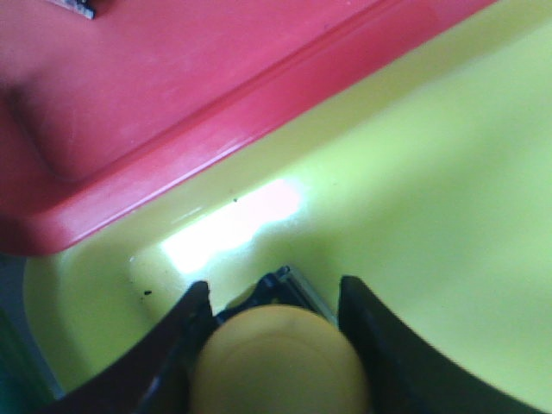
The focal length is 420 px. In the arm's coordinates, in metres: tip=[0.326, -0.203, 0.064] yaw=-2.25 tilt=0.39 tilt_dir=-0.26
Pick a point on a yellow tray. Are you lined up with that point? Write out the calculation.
Yellow tray: pixel (409, 185)
Where the gripper would land: (281, 312)
Gap right in the image ≈ 0.043 m
Gap up in the image ≈ 0.035 m
Image right, in the arm's axes = (cos(yaw), sin(yaw)) = (cos(-2.25), sin(-2.25)) = (-0.628, -0.778)
Image up, in the arm's axes = (-sin(yaw), cos(yaw)) = (0.778, -0.628)
Move = gap right · image right + gap up · image up = 0.043 · (-0.628, -0.778) + 0.035 · (0.778, -0.628) = (0.000, -0.055) m
New position = tip + move = (0.326, -0.203) + (0.000, -0.055) = (0.326, -0.258) m
Length of the move = √(0.000² + (-0.055)²) = 0.055 m
Lined up (within 0.02 m)? 0.055 ≥ 0.02, so no
